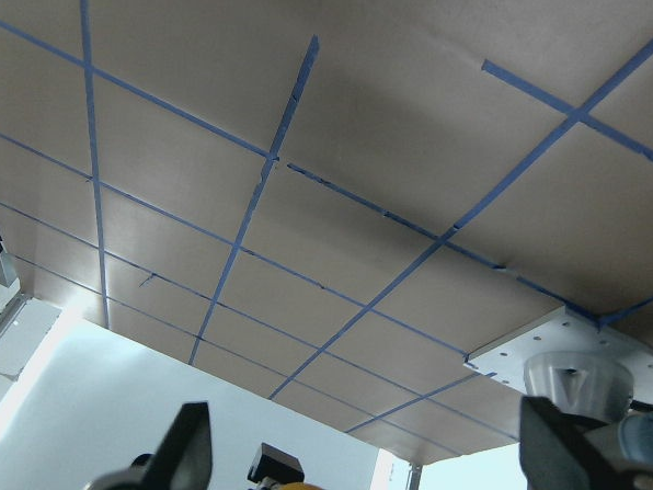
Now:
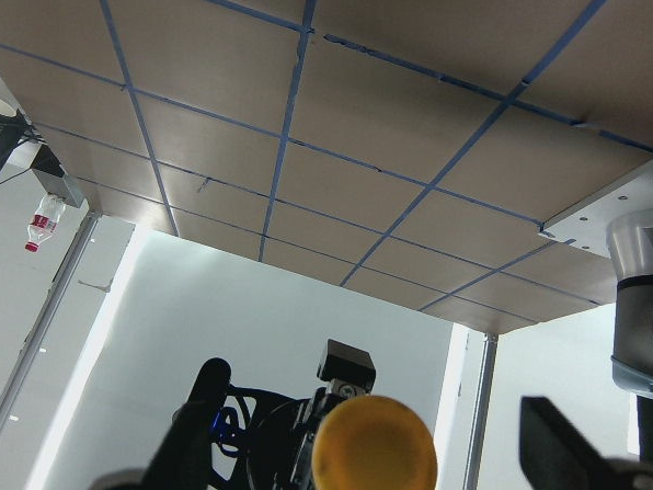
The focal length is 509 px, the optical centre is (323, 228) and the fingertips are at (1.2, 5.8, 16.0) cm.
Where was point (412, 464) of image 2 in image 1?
out of view
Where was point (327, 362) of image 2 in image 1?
[260, 462]
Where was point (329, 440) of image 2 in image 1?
out of view
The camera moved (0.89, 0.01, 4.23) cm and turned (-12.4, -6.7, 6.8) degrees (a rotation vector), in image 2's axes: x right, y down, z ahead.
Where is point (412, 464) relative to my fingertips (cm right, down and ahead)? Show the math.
Match in image 1: out of view, so can't triangulate
Depth ≈ 15.1 cm
Right of the camera = (x - centre x) × depth / focal length = (412 - 323) × 15.1 / 509 = 2.6 cm
Down from the camera = (y - centre y) × depth / focal length = (464 - 228) × 15.1 / 509 = 7.0 cm
Offset = (right, down, depth) - fingertips = (2.6, 7.0, 15.1) - (1.2, 5.8, 16.0) = (1.4, 1.2, -0.9) cm
If I closed now, would that point be between the fingertips? maybe
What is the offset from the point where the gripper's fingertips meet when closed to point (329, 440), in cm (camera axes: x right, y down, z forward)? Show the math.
Match in image 1: out of view, so can't triangulate
Depth ≈ 15.2 cm
Right of the camera = (x - centre x) × depth / focal length = (329 - 323) × 15.2 / 509 = 0.2 cm
Down from the camera = (y - centre y) × depth / focal length = (440 - 228) × 15.2 / 509 = 6.3 cm
Offset = (right, down, depth) - fingertips = (0.2, 6.3, 15.2) - (1.2, 5.8, 16.0) = (-1.0, 0.5, -0.8) cm
If I closed now, would that point be between the fingertips? yes
